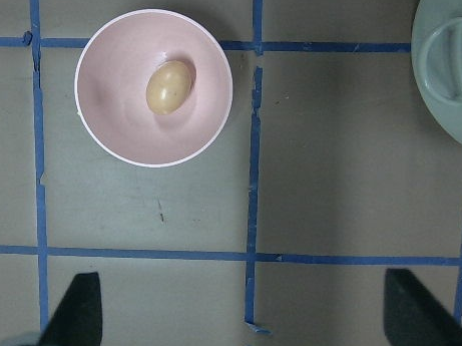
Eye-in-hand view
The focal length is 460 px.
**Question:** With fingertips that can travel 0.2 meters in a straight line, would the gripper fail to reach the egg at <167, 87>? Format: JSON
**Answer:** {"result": true}

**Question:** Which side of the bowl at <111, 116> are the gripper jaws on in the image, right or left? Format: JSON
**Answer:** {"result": "right"}

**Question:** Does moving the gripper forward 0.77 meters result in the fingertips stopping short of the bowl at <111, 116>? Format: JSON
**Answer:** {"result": false}

